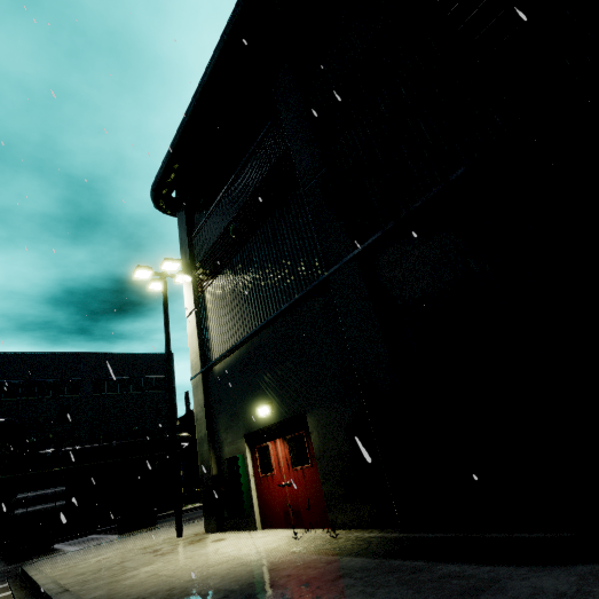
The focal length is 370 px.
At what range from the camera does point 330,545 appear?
6.44 m

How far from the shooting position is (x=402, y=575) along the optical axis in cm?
427

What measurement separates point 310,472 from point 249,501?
2.78 meters

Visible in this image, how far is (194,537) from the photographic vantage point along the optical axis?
11225 mm

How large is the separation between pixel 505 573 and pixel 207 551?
6.83 meters

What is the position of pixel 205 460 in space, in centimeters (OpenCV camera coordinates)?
(-316, 531, 1215)

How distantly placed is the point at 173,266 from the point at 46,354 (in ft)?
85.4

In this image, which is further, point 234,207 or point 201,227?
point 201,227

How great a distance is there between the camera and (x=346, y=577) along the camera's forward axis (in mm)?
4580

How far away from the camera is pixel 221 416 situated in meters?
12.0

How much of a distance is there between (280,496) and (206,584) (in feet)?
13.3

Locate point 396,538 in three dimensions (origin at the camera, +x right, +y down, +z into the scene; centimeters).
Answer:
(148, 371, 598)

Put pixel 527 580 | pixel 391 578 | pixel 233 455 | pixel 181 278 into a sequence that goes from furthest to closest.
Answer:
pixel 181 278
pixel 233 455
pixel 391 578
pixel 527 580

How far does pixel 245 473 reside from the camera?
10.5 metres

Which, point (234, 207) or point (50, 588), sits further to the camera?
point (234, 207)

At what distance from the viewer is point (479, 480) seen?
5661mm

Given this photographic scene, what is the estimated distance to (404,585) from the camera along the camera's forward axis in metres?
3.95

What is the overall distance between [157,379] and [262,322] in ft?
106

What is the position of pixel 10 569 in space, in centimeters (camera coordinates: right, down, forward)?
(-1276, 1187, 1583)

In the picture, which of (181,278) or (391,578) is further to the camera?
(181,278)

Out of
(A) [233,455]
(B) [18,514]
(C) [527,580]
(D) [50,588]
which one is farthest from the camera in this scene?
(B) [18,514]

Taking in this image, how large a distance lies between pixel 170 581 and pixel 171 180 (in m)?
14.0

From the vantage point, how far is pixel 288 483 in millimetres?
9122
